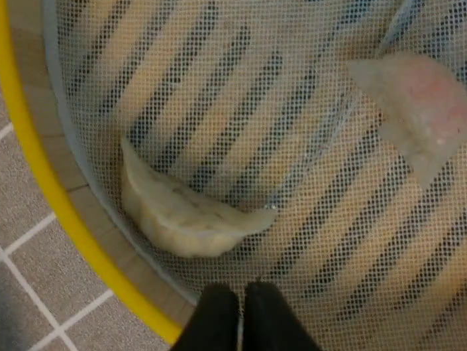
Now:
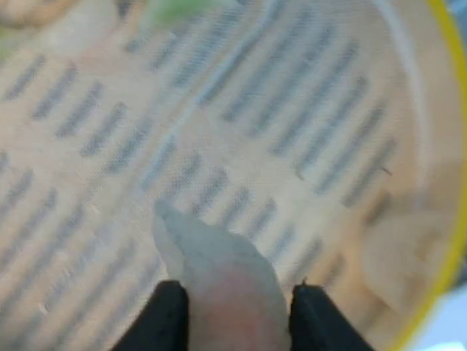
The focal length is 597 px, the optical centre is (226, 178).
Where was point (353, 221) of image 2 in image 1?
out of view
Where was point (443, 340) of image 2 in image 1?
out of view
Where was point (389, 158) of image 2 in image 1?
out of view
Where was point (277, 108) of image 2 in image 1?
out of view
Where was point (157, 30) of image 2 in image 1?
out of view
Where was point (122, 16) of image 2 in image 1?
out of view
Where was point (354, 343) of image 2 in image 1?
on the gripper
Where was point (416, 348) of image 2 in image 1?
out of view
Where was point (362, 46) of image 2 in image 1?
out of view
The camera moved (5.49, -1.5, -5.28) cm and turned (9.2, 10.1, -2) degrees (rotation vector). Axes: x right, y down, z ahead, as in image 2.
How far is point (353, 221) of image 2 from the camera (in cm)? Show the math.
Match in image 1: out of view, so can't triangulate
Estimated depth ≈ 25.8 cm
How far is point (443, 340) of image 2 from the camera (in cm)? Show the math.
Match in image 1: out of view, so can't triangulate
Estimated depth ≈ 27.7 cm
